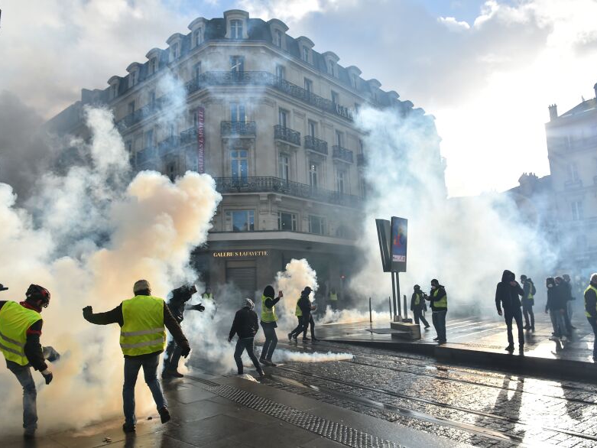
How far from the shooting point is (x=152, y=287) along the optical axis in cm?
674

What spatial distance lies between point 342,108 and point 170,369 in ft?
84.2

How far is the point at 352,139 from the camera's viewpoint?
30861 millimetres

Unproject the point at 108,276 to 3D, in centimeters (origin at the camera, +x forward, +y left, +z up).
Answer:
(662, 304, -83)

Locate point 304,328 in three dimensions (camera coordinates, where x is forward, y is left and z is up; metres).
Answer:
(12.63, -0.19, -3.17)

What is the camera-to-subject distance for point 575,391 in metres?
6.29

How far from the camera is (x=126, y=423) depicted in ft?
15.0

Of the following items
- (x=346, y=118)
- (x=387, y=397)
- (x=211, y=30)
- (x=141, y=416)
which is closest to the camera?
(x=141, y=416)

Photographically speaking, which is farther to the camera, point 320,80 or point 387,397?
point 320,80

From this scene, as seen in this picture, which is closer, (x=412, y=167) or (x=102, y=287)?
(x=102, y=287)

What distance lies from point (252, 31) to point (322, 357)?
21.9 meters

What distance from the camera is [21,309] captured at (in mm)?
4459

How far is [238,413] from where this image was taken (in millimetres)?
5200

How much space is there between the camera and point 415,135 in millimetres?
33635

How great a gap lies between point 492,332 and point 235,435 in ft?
33.8

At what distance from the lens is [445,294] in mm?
11128

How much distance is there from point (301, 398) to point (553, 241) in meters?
36.0

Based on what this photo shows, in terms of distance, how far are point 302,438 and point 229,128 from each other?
21.7m

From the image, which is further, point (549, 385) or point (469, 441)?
point (549, 385)

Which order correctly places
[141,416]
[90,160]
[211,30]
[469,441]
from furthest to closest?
1. [211,30]
2. [90,160]
3. [141,416]
4. [469,441]

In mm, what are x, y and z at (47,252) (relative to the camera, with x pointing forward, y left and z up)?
(7994, 4847, -550)

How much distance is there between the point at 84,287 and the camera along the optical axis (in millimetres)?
6544

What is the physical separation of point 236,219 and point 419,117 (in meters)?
20.6
